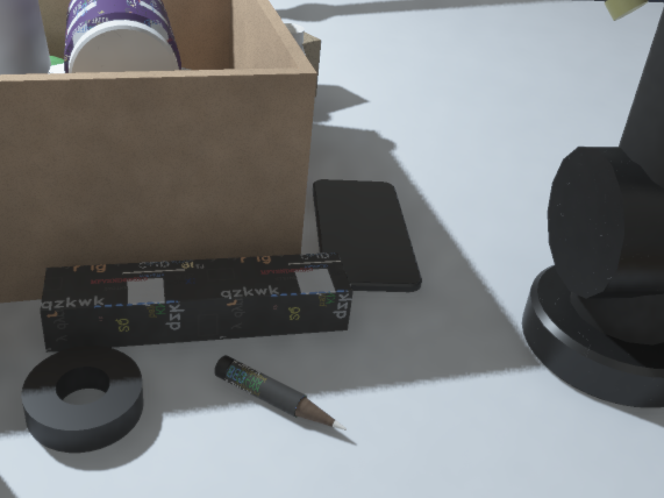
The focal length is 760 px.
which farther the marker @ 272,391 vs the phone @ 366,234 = the phone
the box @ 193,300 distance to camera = 19.9 inches
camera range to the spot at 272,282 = 20.9 inches
